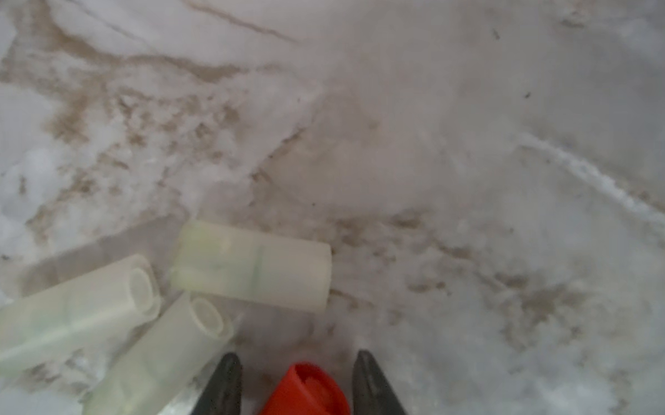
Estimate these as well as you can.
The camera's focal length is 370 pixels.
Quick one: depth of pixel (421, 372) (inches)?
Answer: 4.2
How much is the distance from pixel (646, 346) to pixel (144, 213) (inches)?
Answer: 5.3
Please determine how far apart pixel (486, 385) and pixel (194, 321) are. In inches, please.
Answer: 3.1
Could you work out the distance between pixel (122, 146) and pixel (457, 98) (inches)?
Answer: 3.4
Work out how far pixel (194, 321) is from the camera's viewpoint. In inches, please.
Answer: 3.8
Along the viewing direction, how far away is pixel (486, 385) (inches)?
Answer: 4.3
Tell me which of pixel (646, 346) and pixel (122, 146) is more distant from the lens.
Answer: pixel (646, 346)
